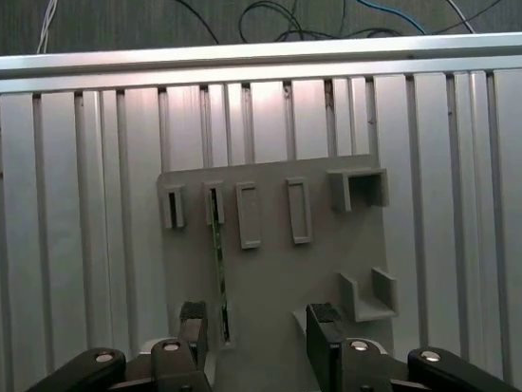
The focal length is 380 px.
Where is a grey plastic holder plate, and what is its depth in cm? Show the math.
Location: (289, 245)
Endpoints: (167, 288), (386, 268)
Span in the image = sqrt((386 - 167)**2 + (288 - 268)**2) = 220 px
True span ~ 20.6 cm
Distance = focal length * true span / span in the image = 380 * 20.6 / 220 = 35.6 cm
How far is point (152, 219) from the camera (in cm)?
35.5
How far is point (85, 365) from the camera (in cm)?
10.2
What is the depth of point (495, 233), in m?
0.360
